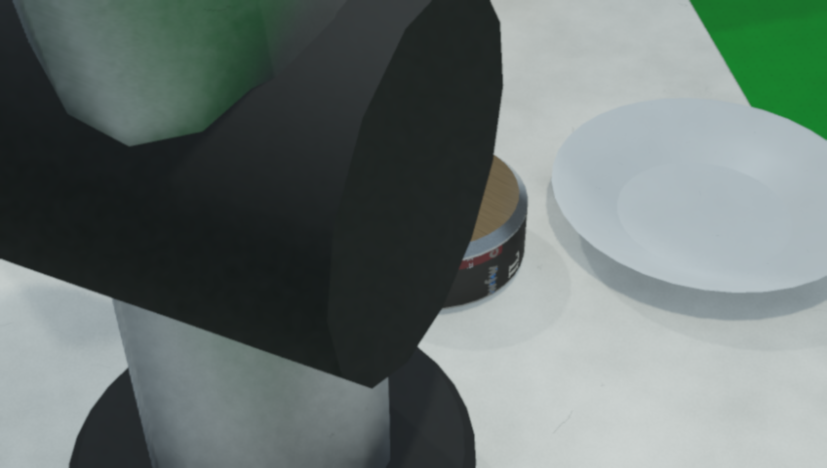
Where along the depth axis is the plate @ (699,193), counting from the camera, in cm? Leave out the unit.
53.8
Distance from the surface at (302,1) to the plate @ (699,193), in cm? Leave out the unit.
33.9
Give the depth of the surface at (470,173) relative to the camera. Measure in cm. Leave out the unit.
31.6
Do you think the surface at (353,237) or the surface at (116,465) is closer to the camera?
surface at (353,237)
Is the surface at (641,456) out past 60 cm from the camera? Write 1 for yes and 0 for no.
0
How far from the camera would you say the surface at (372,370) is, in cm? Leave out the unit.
28.6
